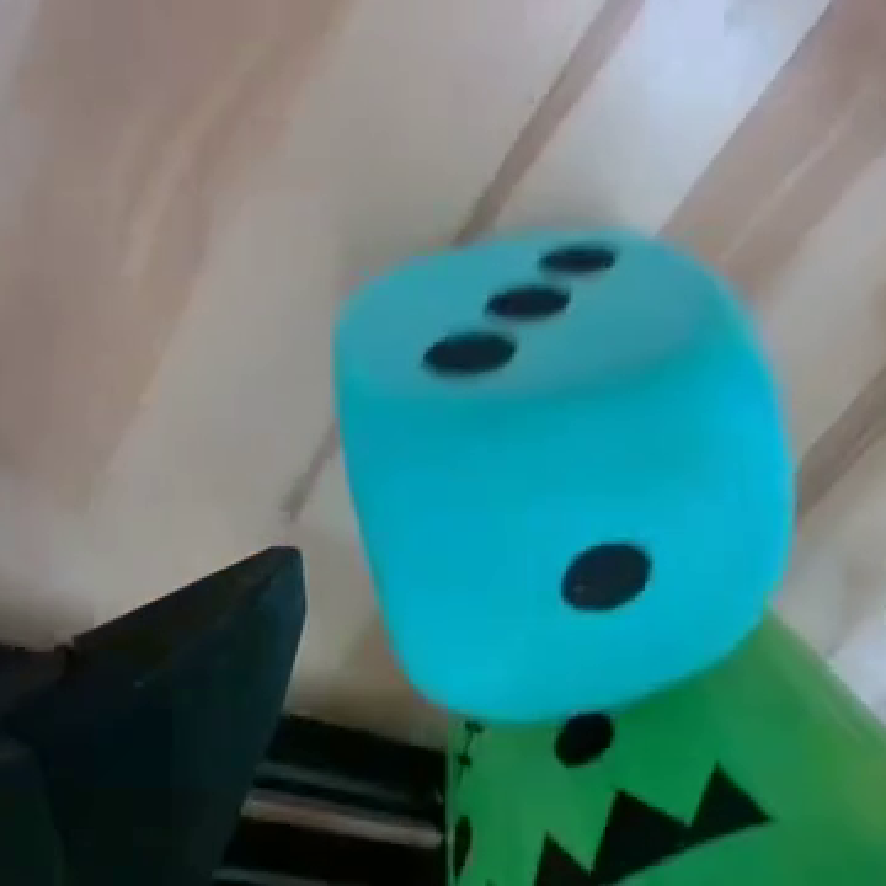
How should the TCP move, along its own three axes, to reach the cyan die @ (564,473) (centimetres)? Answer in a sentence.
Answer:
Travel 0.5 centimeters left, 0.6 centimeters up and 2.4 centimeters forward.
